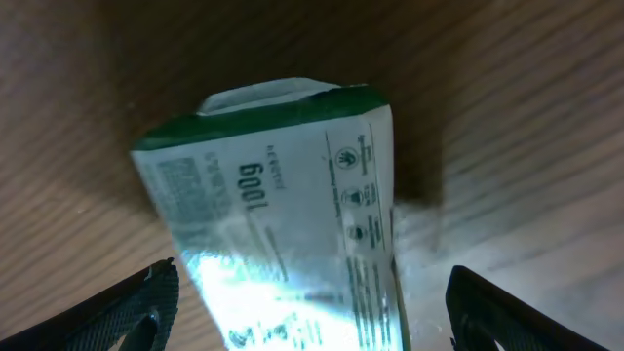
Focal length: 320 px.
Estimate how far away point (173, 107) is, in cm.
9.1
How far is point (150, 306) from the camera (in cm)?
8.1
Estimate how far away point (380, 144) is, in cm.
6.5
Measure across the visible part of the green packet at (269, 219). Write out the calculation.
Physical size ≈ 5.1 cm
Opposite edges: (168, 227), (390, 210)
Apparent size = √((390 - 168)² + (227 - 210)²) = 223 px
